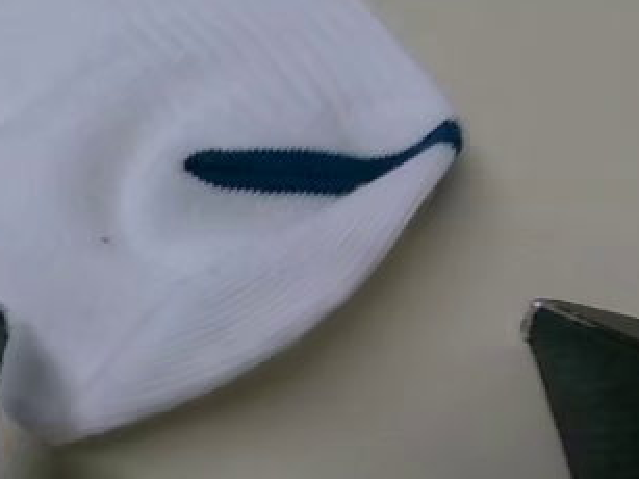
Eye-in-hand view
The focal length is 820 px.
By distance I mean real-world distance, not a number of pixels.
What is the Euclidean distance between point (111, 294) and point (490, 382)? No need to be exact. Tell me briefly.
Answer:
They're about 2 in apart.
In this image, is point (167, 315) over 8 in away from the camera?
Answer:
no
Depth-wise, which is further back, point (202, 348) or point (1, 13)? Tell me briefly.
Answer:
Point (1, 13) is the farther one.
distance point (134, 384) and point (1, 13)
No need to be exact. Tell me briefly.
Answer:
About 3 in apart.
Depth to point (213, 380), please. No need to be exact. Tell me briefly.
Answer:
About 4 in.
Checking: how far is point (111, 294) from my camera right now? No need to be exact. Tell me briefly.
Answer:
The depth is 4 in.
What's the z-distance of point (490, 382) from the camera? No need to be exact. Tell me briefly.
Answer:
4 in or so.
